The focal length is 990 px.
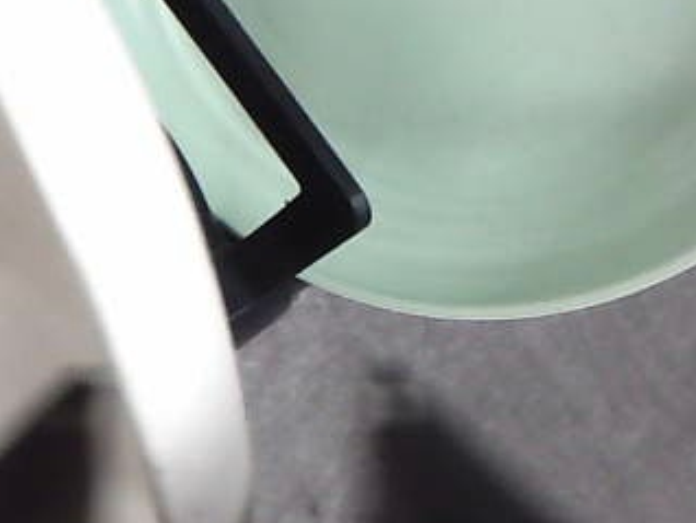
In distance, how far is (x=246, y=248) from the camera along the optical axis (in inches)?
9.14

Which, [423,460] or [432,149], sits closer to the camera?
[423,460]

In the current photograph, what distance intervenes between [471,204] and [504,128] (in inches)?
0.81

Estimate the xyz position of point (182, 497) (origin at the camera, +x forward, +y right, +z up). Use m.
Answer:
(0.089, -0.015, -0.021)

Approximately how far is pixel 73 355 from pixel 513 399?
0.629ft

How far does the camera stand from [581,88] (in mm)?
239

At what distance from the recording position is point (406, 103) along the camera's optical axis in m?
0.255

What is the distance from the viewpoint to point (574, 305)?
0.763 ft

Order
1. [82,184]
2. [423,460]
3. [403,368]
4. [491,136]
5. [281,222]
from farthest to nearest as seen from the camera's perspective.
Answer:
[403,368]
[491,136]
[281,222]
[423,460]
[82,184]

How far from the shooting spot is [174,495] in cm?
8.8

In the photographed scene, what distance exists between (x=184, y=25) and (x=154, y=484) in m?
0.129

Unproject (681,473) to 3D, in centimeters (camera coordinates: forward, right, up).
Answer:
(32.0, 9.8, -6.2)

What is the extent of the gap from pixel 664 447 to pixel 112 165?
10.71 inches

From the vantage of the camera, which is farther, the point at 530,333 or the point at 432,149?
the point at 530,333

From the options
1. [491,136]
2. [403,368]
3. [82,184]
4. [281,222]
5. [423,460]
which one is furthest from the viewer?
[403,368]

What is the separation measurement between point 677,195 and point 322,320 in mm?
106

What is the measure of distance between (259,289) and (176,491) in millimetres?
150

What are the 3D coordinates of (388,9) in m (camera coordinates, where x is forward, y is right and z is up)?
(0.252, 0.011, 0.064)

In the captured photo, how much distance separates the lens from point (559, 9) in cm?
23.5

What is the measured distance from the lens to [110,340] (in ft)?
0.265

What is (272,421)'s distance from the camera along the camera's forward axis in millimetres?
279

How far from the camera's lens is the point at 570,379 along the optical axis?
12.36 inches

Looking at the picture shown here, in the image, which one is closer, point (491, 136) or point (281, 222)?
point (281, 222)
